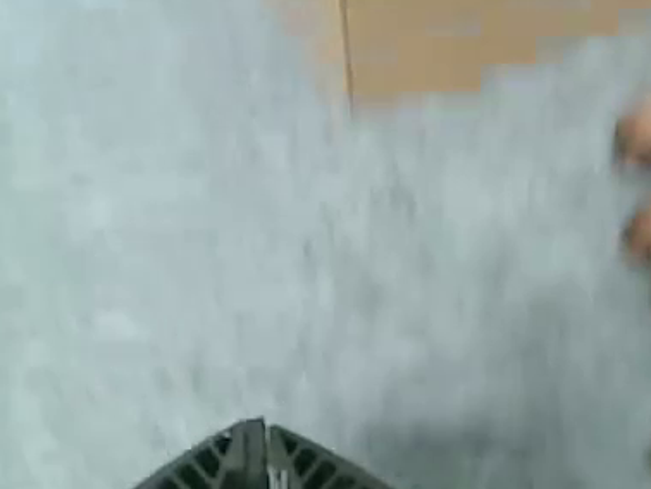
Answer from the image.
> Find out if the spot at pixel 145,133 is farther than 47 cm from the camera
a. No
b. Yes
a
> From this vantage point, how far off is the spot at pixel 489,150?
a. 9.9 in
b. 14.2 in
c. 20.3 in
a
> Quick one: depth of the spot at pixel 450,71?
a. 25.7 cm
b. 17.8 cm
a
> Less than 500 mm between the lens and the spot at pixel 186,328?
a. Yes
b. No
a
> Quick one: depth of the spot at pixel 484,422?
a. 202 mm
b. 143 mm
a
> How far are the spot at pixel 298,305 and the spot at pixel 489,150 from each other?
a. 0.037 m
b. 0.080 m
b
